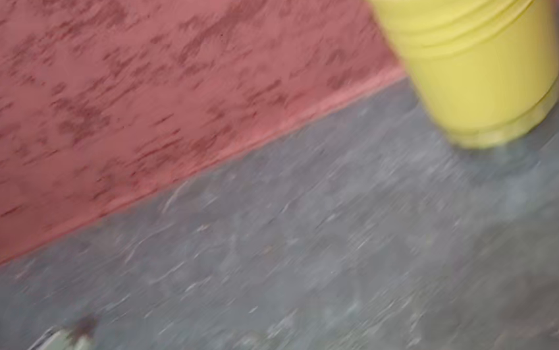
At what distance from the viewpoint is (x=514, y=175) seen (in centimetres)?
31.3

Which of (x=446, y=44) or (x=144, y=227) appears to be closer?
(x=446, y=44)

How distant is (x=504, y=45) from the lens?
0.253 metres

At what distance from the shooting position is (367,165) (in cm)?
42.8

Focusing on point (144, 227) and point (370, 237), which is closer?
point (370, 237)

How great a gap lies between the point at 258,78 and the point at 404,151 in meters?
0.206

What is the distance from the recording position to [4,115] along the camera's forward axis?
24.70 inches

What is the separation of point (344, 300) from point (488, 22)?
8.62 inches

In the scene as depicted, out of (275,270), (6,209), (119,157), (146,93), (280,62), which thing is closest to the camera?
(275,270)

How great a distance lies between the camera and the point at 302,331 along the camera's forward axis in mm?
359

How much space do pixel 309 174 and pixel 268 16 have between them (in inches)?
6.06

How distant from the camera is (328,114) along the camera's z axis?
0.520 m

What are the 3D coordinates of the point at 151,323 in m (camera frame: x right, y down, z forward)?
(-0.122, 0.142, 0.489)

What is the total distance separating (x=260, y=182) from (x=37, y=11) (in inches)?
9.96

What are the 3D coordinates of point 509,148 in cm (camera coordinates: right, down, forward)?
(17.9, -2.1, 31.7)

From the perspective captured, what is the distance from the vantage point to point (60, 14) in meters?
0.521

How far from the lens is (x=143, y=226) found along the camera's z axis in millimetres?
621

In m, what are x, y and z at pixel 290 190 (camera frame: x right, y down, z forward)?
(0.015, 0.016, 0.481)

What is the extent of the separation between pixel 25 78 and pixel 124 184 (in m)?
0.165

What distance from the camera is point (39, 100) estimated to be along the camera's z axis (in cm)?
60.3

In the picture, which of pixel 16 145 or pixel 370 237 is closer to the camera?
pixel 370 237

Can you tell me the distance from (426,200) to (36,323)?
518 mm

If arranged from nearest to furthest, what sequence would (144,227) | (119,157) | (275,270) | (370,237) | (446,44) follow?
1. (446,44)
2. (370,237)
3. (275,270)
4. (144,227)
5. (119,157)
